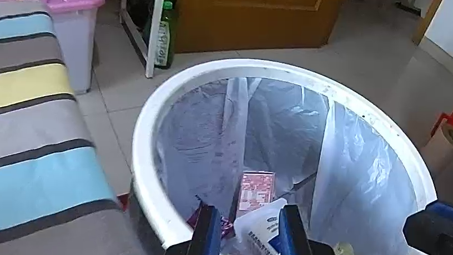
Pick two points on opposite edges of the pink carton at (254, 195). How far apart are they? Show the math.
Physical size ~ 3.7 cm
Opposite edges: (239, 193), (274, 198)
Size in the image = sqrt((274 - 239)**2 + (198 - 193)**2) = 35 px
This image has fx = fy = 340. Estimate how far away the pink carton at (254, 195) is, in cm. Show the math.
Distance from the camera = focal length * physical size / size in the image = 340 * 3.7 / 35 = 35.9 cm
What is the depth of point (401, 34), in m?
2.422
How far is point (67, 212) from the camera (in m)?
0.166
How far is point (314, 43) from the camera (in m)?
1.627
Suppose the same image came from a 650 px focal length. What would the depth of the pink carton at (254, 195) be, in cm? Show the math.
Distance from the camera = focal length * physical size / size in the image = 650 * 3.7 / 35 = 68.7 cm
